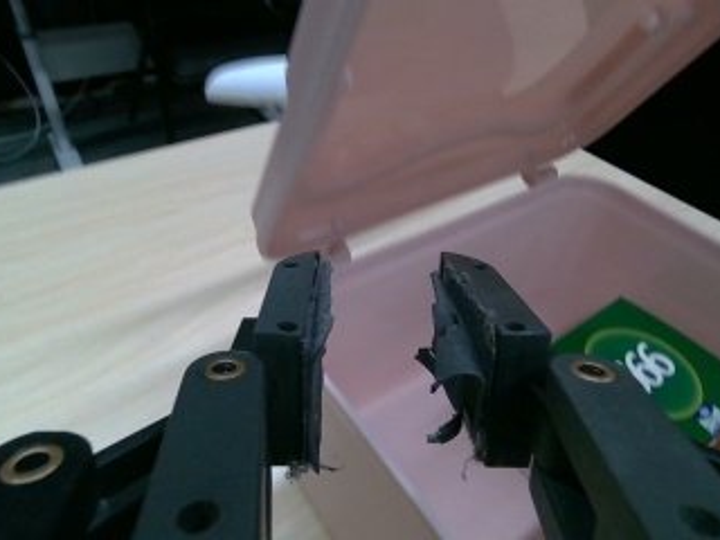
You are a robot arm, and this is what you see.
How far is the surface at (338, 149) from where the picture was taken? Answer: I'd estimate 0.179 metres.
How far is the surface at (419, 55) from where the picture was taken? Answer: I'd estimate 0.163 metres.
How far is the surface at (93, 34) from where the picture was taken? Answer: I'd estimate 1.412 metres.
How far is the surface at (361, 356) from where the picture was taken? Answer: I'd estimate 0.271 metres.
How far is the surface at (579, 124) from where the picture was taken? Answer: I'd estimate 0.265 metres.
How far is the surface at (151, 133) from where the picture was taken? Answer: I'd estimate 1.764 metres.
